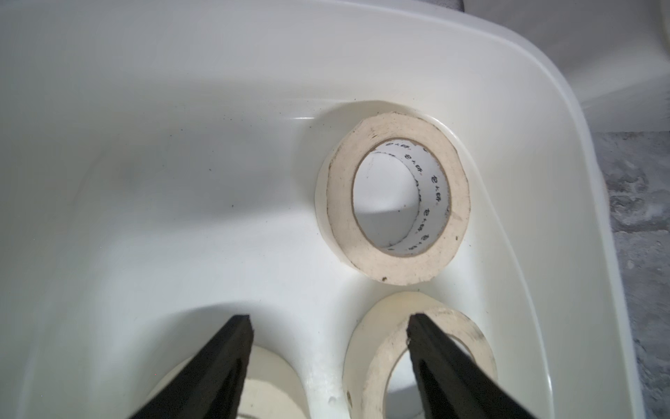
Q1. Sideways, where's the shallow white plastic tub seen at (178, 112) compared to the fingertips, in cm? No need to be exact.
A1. left 10

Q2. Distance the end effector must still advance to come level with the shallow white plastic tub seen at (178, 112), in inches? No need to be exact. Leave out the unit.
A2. 4

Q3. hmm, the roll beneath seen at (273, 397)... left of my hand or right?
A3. left

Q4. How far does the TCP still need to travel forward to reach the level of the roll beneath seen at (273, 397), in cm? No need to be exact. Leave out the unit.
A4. 1

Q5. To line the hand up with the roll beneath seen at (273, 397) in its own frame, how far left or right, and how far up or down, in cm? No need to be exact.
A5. left 3 / down 7

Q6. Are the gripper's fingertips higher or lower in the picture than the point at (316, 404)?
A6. higher

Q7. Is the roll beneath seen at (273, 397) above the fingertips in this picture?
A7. no

